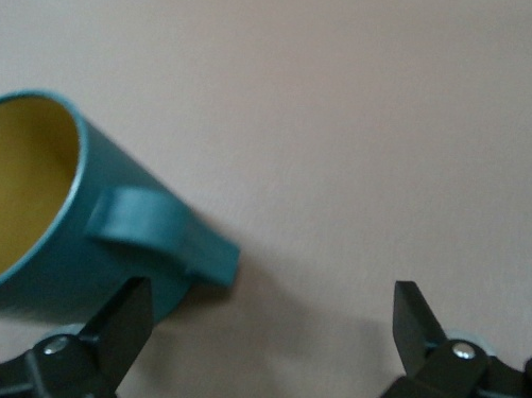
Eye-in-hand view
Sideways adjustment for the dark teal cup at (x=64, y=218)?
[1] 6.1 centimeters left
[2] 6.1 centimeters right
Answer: [1] 6.1 centimeters left
